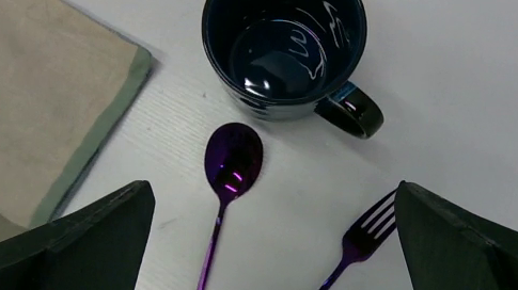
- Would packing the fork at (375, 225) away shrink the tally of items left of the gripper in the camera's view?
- no
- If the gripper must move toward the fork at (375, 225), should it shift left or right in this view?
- right
